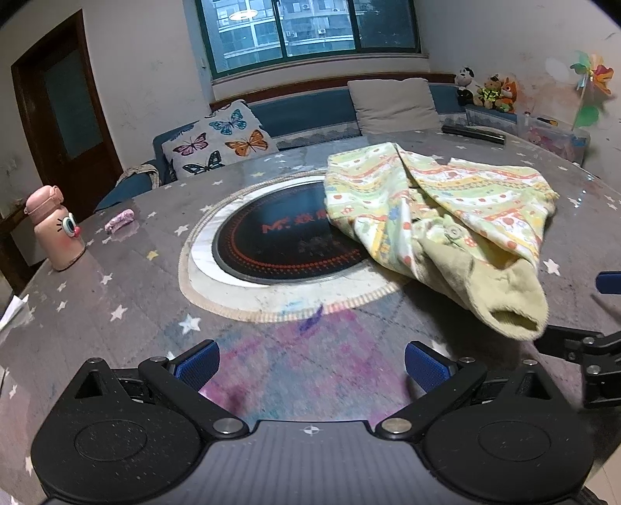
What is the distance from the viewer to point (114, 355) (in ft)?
0.688

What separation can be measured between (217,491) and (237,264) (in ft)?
0.869

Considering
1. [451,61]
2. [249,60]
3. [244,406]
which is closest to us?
[244,406]

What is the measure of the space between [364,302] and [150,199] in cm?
53.6

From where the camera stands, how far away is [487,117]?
1.512m

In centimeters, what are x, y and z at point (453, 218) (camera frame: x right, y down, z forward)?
(13.6, -5.3, 25.3)

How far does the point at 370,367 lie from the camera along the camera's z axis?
17.3 cm

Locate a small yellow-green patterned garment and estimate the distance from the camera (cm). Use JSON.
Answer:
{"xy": [439, 218], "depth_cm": 25.7}

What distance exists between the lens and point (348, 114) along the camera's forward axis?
1732 millimetres

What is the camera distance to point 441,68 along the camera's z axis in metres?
1.983

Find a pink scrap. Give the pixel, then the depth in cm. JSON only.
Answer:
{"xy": [120, 222], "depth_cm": 44.5}

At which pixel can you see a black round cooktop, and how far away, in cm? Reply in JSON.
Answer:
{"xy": [283, 241], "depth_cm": 31.1}

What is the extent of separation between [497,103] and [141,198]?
2170 millimetres

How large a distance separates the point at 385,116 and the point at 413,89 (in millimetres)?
329

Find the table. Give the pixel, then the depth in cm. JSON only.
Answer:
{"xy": [117, 288], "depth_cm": 29.3}

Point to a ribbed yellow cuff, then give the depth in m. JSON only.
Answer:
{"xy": [509, 303], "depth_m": 0.137}

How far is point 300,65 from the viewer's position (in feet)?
6.625

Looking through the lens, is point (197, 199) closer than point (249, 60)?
Yes

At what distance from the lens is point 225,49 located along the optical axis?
6.341 ft

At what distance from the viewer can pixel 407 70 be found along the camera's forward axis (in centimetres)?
214.2

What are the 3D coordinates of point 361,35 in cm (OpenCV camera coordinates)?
(46.0, -225.3, 202.6)

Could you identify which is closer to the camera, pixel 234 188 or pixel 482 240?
pixel 482 240

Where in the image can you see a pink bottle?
(54, 229)
